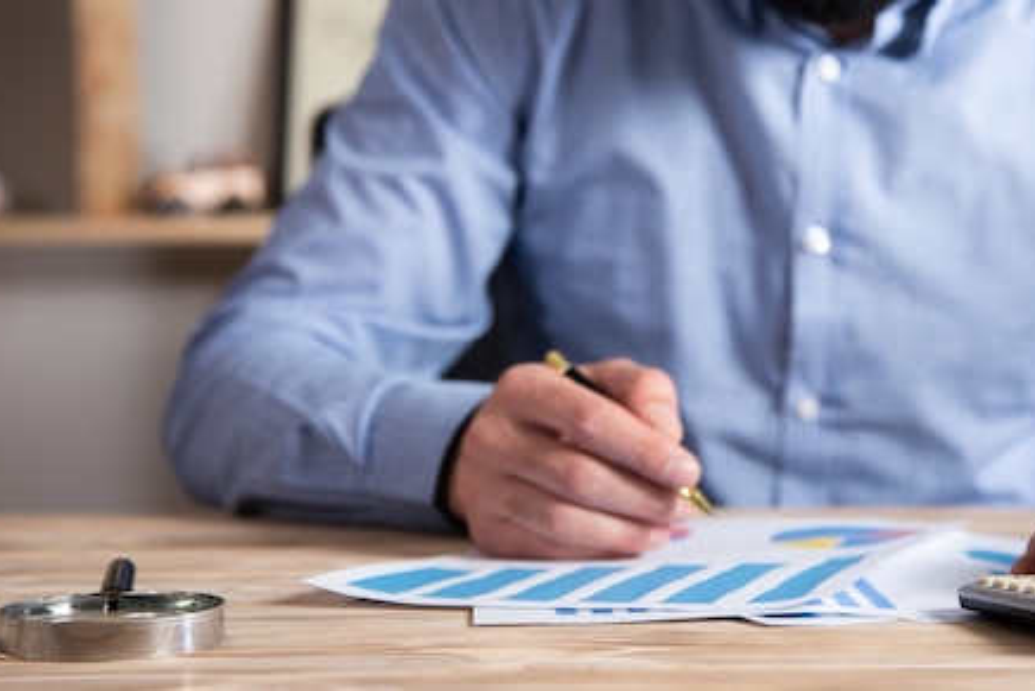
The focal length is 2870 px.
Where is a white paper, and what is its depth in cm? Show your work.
Pixel: (656, 575)
Opposite edges: (309, 580), (950, 528)
Apparent size = √((950 - 309)² + (580 - 528)²) = 643 px
Real size ≈ 29.0 cm
Depth = focal length × real size / apparent size = 2870 × 29.0 / 643 = 129.4 cm
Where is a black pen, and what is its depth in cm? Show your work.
Pixel: (594, 388)
Opposite edges: (551, 350), (710, 514)
Apparent size = √((710 - 551)² + (514 - 350)²) = 228 px
Real size ≈ 11.7 cm
Depth = focal length × real size / apparent size = 2870 × 11.7 / 228 = 147.3 cm
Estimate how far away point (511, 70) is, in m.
1.858
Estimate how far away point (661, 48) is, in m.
1.857
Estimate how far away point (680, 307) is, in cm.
183.1
